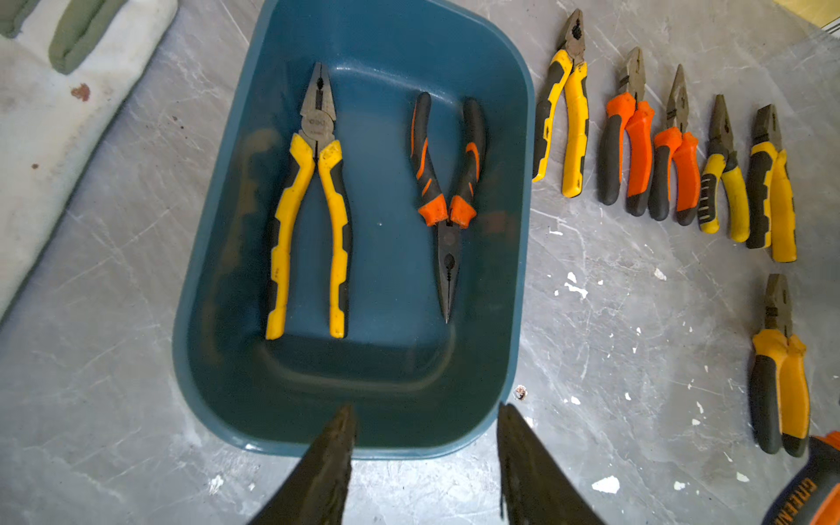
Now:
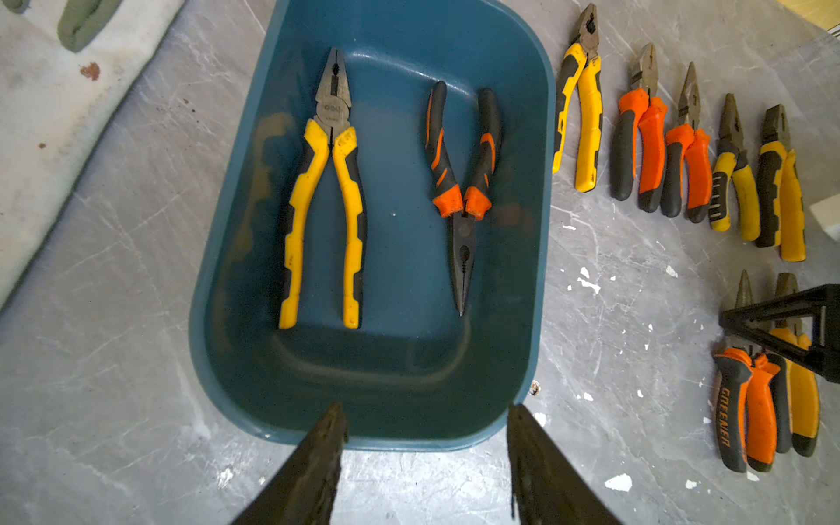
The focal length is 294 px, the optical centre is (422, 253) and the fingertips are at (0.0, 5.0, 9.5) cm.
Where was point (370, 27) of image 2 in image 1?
[353, 41]
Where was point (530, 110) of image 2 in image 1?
[513, 119]
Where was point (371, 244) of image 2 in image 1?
[357, 255]
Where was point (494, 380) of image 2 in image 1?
[476, 387]
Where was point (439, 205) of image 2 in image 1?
[424, 215]
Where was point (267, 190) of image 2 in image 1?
[253, 205]
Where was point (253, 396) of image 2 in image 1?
[238, 407]
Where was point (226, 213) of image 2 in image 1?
[209, 229]
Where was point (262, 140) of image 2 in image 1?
[247, 155]
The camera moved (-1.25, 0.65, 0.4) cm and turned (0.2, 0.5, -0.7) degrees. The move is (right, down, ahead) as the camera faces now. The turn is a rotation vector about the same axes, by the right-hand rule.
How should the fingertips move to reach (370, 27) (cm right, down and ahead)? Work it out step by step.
In image 1: (353, 41)
Lens distortion: small
Corrected for the turn = (353, 41) rotated by (-0.2, -0.5, 0.7) degrees = (353, 41)
Disparity in x = 353 - 370 = -17 px
Pixels from centre = 353 - 422 = -69 px
Depth = (focal length * move right - pixels from centre * move ahead) / disparity = (294 * (-1.25) - (-69) * 0.4) / (-17) = (-367.5 - (-27.6)) / (-17) = -339.9 / (-17) = 20.0 cm
Right of the camera: about -3.6 cm
Down from the camera: about -14.4 cm
From the fingertips = (right, down, depth) - fingertips = (-3.6, -14.4, 20.0) - (0.0, 5.0, 9.5) = (-3.6, -19.4, 10.5) cm
Between the fingers? no
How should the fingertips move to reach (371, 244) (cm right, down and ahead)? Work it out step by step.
In image 1: (357, 255)
Lens distortion: small
Corrected for the turn = (357, 255) rotated by (-0.2, -0.5, 0.7) degrees = (354, 255)
Disparity in x = 354 - 371 = -17 px
Pixels from centre = 354 - 422 = -68 px
Depth = (focal length * move right - pixels from centre * move ahead) / disparity = (294 * (-1.25) - (-68) * 0.4) / (-17) = (-367.5 - (-27.2)) / (-17) = -340.3 / (-17) = 20.0 cm
Right of the camera = (x - centre x) * depth / focal length = (371 - 422) * 20.0 / 294 = -3.5 cm
Down from the camera = (y - centre y) * depth / focal length = (244 - 253) * 20.0 / 294 = -0.6 cm
From the fingertips = (right, down, depth) - fingertips = (-3.5, -0.6, 20.0) - (0.0, 5.0, 9.5) = (-3.5, -5.6, 10.5) cm
Between the fingers? no
